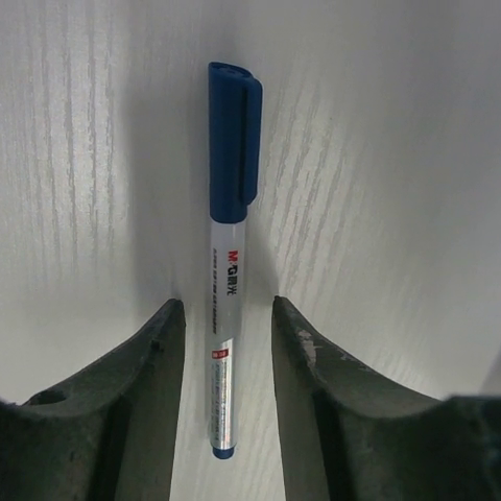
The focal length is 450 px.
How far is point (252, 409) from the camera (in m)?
0.175
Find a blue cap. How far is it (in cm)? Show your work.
Position in the image: (236, 89)
Edge pixels: (235, 66), (235, 222)
Size in pixels = 222 − 66 = 156 px
Actual size ≈ 4.2 cm
Distance from the camera = focal length × actual size / size in pixels = 450 × 4.2 / 156 = 12.1 cm
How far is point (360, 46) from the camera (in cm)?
11.9
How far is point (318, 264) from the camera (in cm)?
14.8
